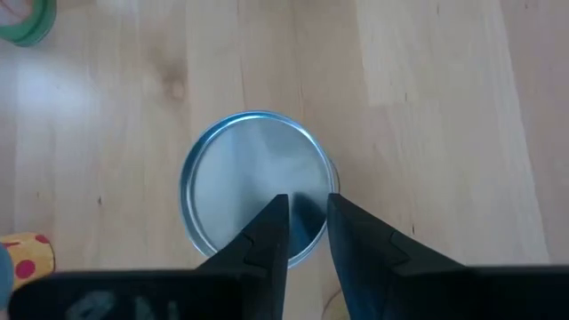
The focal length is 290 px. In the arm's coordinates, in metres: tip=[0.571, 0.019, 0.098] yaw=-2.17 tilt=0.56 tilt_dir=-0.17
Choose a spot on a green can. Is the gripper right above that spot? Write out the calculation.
Green can: at (27, 14)
Where the gripper would land: (316, 205)
Error right in the picture ~ -0.279 m
Error up in the picture ~ 0.174 m
Picture right, in the arm's axes = (cos(yaw), sin(yaw)) = (cos(-2.17), sin(-2.17)) = (-0.564, -0.826)
Picture up, in the arm's axes = (-sin(yaw), cos(yaw)) = (0.826, -0.564)
Move = error right * picture right + error up * picture up = -0.279 * (-0.564, -0.826) + 0.174 * (0.826, -0.564) = (0.301, 0.132) m
Target = tip + move = (0.571, 0.019) + (0.301, 0.132) = (0.872, 0.151) m
Distance to move = sqrt(0.301**2 + 0.132**2) = 0.329 m
Lined up (within 0.02 m)? 0.329 >= 0.02, so no
